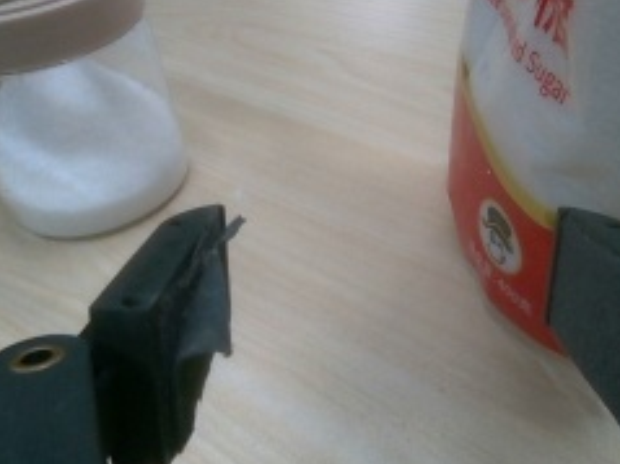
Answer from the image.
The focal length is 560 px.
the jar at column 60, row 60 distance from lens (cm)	17.9
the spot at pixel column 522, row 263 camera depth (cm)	15.7
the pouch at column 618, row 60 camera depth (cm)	10.6
